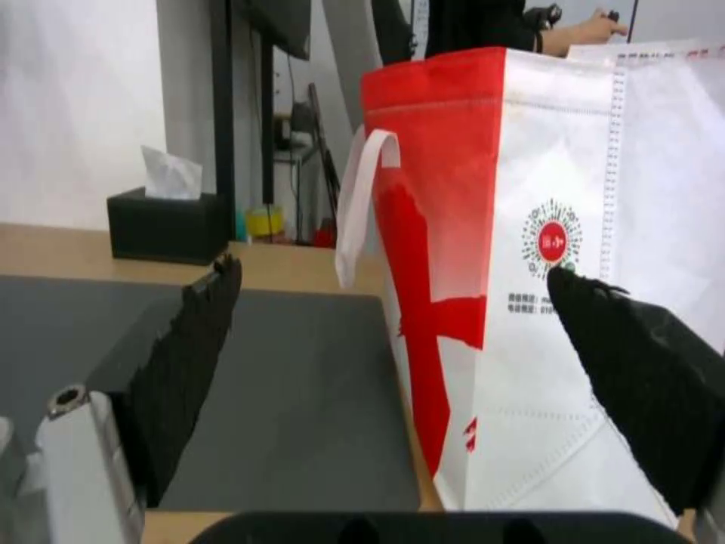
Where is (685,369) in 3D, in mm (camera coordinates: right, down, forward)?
(68, 15, 77)

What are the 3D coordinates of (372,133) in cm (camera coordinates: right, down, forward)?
(0.8, -9.0, 31.7)

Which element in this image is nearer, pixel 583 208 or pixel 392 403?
pixel 583 208

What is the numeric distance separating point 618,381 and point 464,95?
0.205 metres

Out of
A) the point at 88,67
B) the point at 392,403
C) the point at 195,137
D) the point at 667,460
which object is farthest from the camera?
the point at 195,137

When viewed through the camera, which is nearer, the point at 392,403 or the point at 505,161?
the point at 505,161

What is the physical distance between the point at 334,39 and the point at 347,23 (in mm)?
186

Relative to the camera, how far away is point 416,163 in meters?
0.301

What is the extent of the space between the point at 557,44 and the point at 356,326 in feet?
2.963

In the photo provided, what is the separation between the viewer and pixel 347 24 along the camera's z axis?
1.757 meters

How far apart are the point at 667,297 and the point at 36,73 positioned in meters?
1.150

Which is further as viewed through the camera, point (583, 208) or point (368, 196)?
point (368, 196)

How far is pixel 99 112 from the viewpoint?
83.2cm

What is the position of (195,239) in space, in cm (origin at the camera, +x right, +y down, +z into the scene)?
(-33.6, -4.9, 73.3)

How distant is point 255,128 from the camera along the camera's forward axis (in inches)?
56.25

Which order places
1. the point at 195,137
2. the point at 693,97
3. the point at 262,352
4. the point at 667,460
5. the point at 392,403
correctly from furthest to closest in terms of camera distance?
the point at 195,137
the point at 262,352
the point at 392,403
the point at 693,97
the point at 667,460

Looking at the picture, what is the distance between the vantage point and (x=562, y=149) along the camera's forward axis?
0.258 m

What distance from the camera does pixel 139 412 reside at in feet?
0.232

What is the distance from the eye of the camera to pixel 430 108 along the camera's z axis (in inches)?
11.24

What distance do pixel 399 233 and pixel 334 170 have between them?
8.792 feet

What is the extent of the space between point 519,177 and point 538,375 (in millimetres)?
112

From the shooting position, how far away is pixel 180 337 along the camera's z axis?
86 millimetres

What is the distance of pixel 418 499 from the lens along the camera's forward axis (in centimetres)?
34.3
